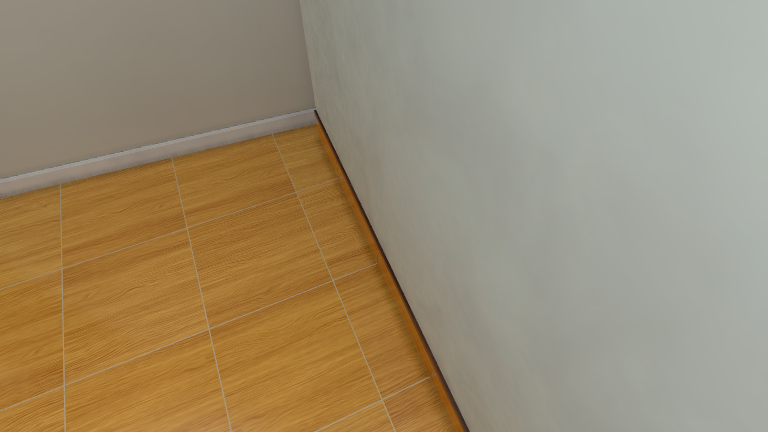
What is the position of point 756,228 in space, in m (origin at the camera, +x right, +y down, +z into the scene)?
(0.277, 0.009, 0.305)

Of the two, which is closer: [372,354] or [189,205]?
[372,354]

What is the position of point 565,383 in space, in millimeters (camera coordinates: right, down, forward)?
(279, 257, 630)

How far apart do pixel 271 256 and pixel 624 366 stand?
4.805 ft

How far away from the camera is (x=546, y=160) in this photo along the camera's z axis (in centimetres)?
50.5

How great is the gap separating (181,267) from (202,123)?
0.702 meters

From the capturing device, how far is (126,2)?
145.2 centimetres

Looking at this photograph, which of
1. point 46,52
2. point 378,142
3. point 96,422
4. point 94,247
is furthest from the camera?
point 94,247

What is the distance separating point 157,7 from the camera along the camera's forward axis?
58.99 inches

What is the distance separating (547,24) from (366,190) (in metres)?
1.117

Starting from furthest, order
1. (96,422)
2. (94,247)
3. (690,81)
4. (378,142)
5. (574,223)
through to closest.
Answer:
1. (94,247)
2. (96,422)
3. (378,142)
4. (574,223)
5. (690,81)

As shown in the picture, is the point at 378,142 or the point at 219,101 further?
the point at 219,101

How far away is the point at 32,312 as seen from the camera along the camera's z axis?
158.4 cm

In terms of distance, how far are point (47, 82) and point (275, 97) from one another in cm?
87.0

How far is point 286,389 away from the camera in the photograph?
144.8cm

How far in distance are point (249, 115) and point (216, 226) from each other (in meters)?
0.580

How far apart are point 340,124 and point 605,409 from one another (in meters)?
1.282

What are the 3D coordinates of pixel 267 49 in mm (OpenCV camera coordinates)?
(-504, -720, 1776)

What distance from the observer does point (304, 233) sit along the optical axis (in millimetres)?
1807

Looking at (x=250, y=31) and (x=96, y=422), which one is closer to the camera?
(x=96, y=422)

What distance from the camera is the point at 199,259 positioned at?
172.5 centimetres

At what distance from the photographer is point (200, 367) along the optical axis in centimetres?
148.4

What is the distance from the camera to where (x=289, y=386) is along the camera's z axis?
1454 millimetres
